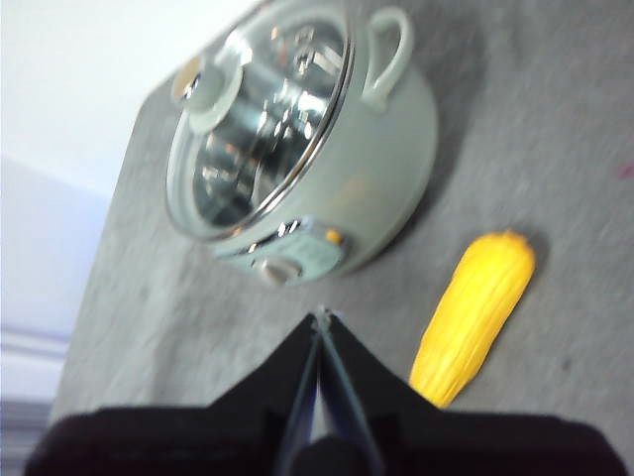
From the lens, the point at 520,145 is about 353 millimetres away.
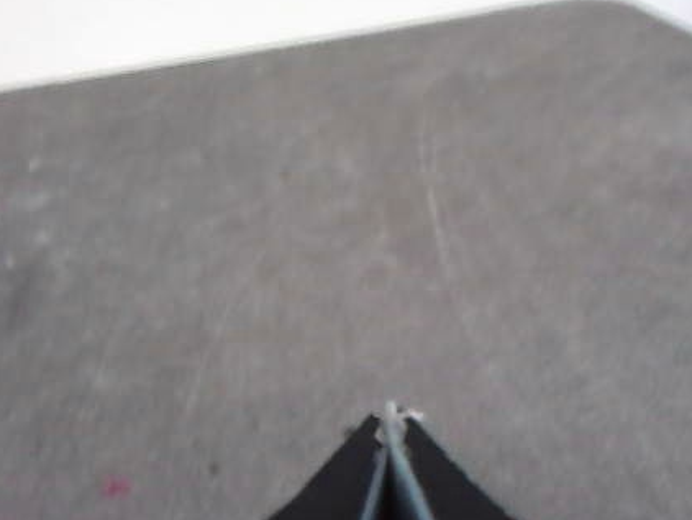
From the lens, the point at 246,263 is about 410 millimetres away.
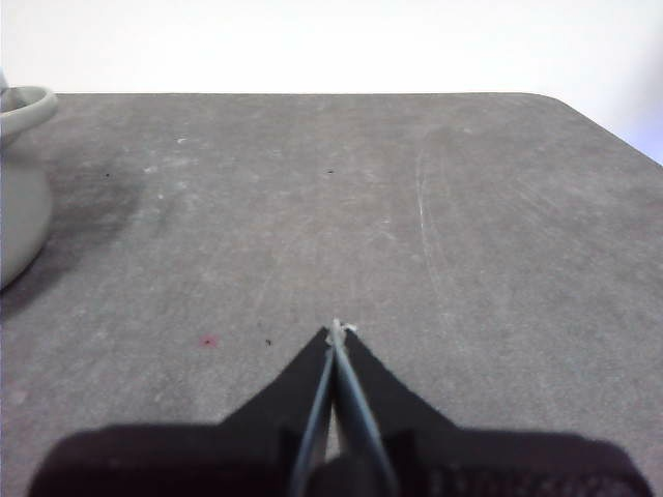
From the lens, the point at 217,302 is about 317 millimetres away.
